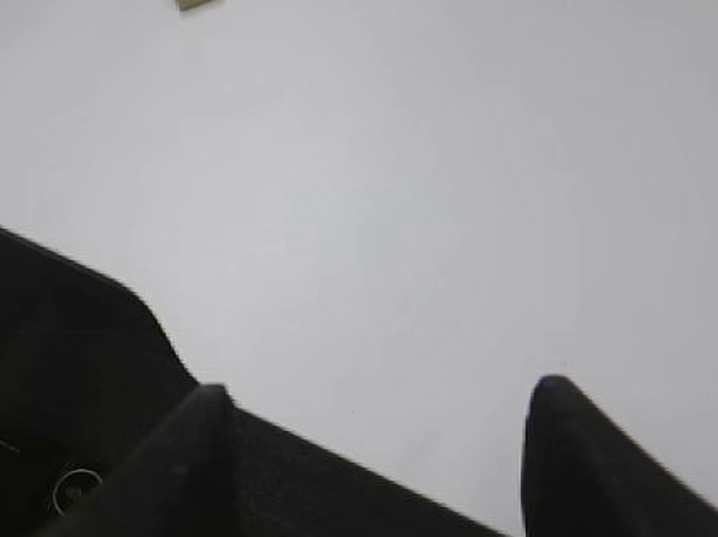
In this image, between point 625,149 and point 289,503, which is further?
point 289,503

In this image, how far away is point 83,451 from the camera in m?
0.973

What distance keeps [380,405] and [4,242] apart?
2.871 ft

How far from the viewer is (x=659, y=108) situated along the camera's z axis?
0.347 meters

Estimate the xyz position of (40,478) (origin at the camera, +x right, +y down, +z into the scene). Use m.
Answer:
(-0.327, 0.216, 0.858)

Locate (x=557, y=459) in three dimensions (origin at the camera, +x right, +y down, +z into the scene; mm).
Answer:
(25, 24, 101)

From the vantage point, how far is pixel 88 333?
1015 millimetres

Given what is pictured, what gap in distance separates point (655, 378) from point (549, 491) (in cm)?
22.3

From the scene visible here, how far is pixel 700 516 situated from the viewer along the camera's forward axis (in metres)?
0.081

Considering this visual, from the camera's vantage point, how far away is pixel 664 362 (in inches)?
12.27

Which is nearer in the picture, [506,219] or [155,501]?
[155,501]

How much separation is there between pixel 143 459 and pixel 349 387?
21.7 cm

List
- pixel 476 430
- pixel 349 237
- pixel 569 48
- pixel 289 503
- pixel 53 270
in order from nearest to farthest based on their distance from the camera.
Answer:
pixel 476 430 < pixel 349 237 < pixel 569 48 < pixel 289 503 < pixel 53 270

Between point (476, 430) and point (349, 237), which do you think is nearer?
point (476, 430)

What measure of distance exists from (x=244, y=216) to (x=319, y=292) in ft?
0.146

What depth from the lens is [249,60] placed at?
13.97 inches

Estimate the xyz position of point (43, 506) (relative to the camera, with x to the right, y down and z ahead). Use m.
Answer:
(-0.309, 0.234, 0.820)

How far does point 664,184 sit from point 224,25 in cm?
20.1

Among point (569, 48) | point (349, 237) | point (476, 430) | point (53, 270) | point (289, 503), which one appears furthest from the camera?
point (53, 270)

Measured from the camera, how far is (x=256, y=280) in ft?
1.060

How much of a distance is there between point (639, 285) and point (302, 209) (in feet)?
0.456

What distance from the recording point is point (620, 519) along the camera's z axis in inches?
3.18

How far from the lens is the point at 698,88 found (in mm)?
350
